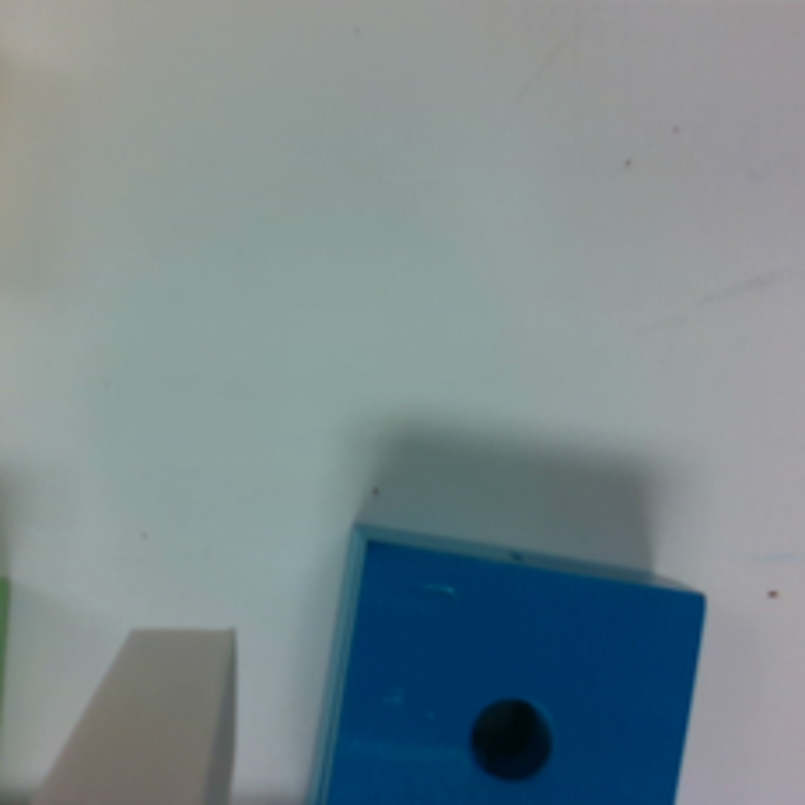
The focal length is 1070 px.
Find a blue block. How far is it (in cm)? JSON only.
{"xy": [498, 677], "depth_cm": 21.5}
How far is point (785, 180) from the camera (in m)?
0.250
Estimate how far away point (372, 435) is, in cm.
24.5
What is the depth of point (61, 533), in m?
0.241
